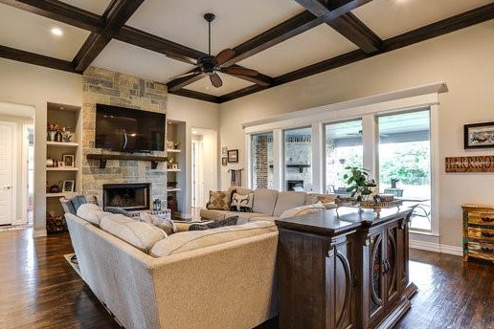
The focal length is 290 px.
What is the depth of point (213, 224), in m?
2.107
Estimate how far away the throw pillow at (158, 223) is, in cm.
213.3
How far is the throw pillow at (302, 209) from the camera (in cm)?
228.3
